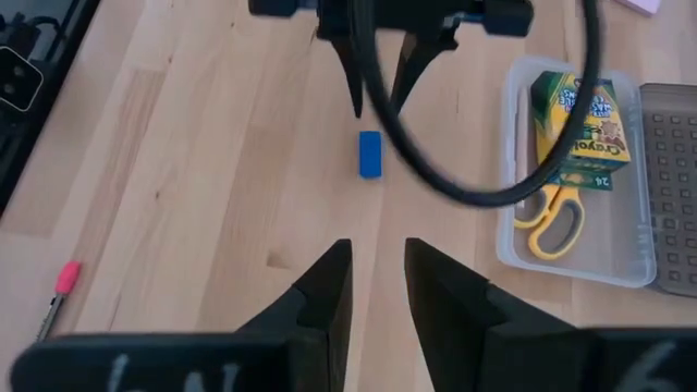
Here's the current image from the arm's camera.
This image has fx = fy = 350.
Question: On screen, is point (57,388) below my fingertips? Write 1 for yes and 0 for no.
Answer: 1.

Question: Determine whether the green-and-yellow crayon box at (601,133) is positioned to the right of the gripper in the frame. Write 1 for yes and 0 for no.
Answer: 1

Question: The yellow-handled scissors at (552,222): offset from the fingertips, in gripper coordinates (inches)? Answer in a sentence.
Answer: Shift 7.4in right, 3.5in down and 8.3in forward.

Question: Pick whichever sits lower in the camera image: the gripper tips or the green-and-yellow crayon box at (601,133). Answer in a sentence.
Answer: The gripper tips are lower in the camera image.

